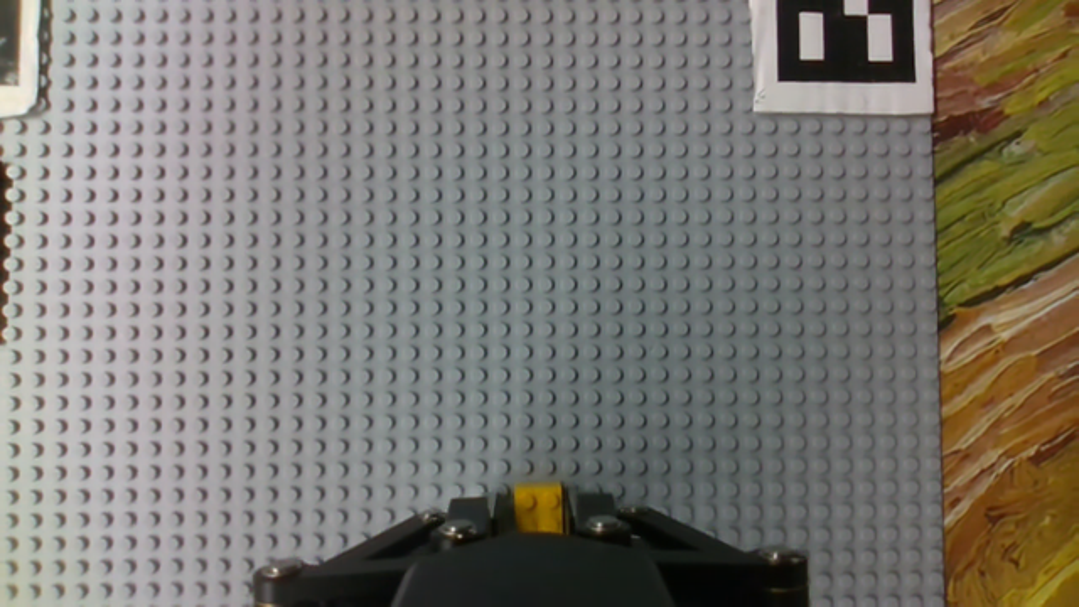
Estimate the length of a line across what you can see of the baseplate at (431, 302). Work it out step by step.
Physical span ≈ 32.3 cm
Opposite edges: (10, 302), (934, 302)
Apparent span = 934 - 10 = 924 px
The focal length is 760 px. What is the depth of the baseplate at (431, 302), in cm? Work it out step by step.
Distance from the camera = focal length × physical span / apparent span = 760 × 32.3 / 924 = 26.6 cm
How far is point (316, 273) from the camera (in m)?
0.267
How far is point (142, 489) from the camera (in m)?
0.263
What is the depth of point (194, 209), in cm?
26.6
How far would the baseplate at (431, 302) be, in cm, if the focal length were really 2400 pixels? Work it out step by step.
Distance from the camera = focal length × physical span / apparent span = 2400 × 32.3 / 924 = 83.9 cm
